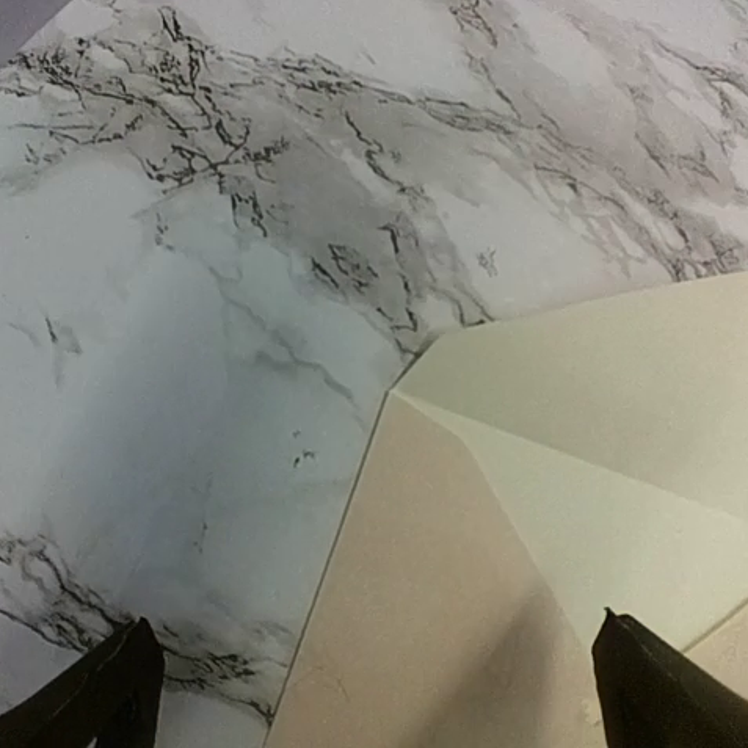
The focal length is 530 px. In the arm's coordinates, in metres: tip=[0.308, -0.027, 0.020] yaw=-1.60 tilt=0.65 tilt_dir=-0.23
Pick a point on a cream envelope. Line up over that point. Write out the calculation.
Cream envelope: pixel (626, 453)
Going straight down, the gripper lands at: (368, 636)
Offset right in the image: about 0.068 m
Offset up in the image: about 0.039 m
Image right, in the arm's axes = (cos(yaw), sin(yaw)) = (cos(-1.60), sin(-1.60)) = (-0.029, -1.000)
Image up, in the arm's axes = (-sin(yaw), cos(yaw)) = (1.000, -0.029)
Move = offset right * image right + offset up * image up = 0.068 * (-0.029, -1.000) + 0.039 * (1.000, -0.029) = (0.037, -0.069) m
Goal = tip + move = (0.308, -0.027) + (0.037, -0.069) = (0.345, -0.096) m
Length of the move = sqrt(0.037^2 + (-0.069)^2) = 0.078 m
Lined up before the move (within 0.02 m)? 0.078 >= 0.02, so no
